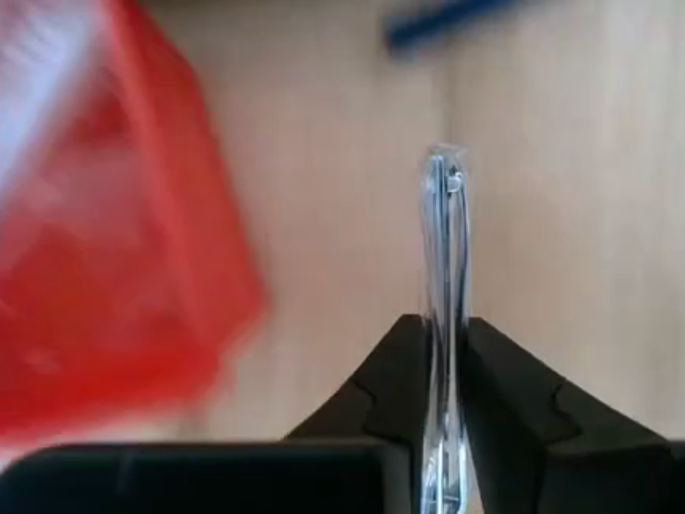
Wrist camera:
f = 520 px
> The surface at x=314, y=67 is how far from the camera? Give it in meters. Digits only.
0.163
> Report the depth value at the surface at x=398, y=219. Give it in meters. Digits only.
0.157
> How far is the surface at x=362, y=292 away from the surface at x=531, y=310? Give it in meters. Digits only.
0.052
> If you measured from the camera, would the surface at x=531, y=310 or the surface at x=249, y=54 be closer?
surface at x=531, y=310
